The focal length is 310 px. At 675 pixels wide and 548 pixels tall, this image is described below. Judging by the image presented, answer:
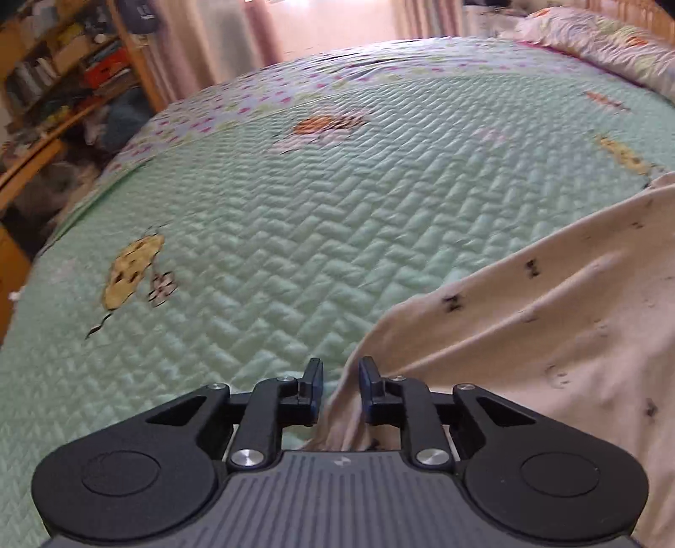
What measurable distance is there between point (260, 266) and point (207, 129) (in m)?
0.53

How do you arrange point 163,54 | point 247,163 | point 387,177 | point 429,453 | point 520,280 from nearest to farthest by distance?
point 429,453 < point 520,280 < point 387,177 < point 247,163 < point 163,54

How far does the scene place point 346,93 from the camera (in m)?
0.50

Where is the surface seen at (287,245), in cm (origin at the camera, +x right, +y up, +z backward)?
(-4.1, 3.5, -23.9)

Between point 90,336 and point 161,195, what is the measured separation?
0.735 ft

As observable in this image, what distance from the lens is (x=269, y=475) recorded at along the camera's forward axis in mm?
54

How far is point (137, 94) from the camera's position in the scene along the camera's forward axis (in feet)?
4.14

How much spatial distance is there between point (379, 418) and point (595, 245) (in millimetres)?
197

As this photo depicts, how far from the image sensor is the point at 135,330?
0.21m

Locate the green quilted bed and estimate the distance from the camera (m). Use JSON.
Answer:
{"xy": [295, 210], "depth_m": 0.266}

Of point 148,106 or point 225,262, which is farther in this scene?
point 148,106

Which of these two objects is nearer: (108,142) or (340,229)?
(340,229)

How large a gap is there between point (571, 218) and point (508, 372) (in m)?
0.16

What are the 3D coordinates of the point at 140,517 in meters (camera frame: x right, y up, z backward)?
(-0.035, -0.040, -0.036)

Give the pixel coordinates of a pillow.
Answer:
(591,38)

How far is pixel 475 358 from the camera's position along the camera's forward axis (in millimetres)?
142

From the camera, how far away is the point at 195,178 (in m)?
0.37

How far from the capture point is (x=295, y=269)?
0.724 ft

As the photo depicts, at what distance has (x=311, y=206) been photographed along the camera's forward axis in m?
0.27
